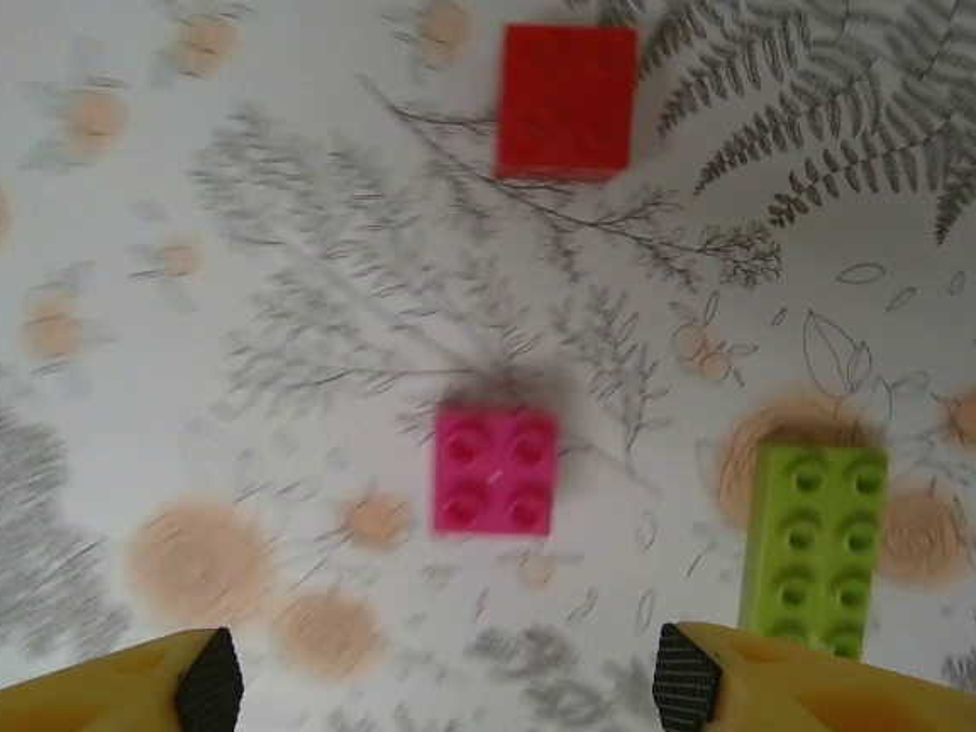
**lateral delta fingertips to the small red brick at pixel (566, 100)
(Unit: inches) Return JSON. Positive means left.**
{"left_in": -1.1}

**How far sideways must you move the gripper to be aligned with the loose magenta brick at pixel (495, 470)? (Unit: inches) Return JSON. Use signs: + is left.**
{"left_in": -0.5}

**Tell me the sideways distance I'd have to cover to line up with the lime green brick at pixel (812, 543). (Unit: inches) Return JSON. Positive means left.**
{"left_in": -4.0}

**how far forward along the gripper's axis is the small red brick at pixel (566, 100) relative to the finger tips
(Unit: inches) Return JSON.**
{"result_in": 4.0}

